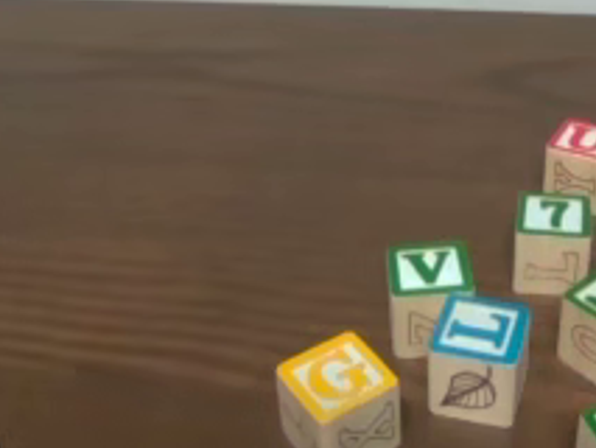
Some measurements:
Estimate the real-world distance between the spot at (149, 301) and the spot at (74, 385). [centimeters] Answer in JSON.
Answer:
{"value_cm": 4.8}
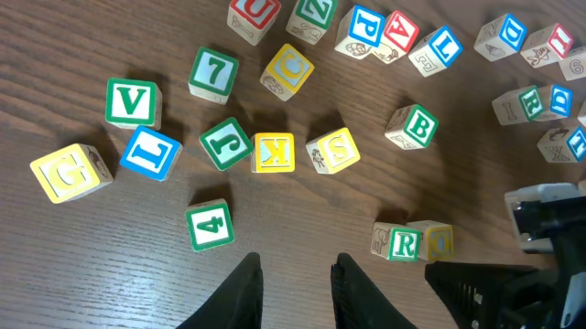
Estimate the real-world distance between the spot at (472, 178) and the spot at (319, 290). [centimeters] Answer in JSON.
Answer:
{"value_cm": 20.2}
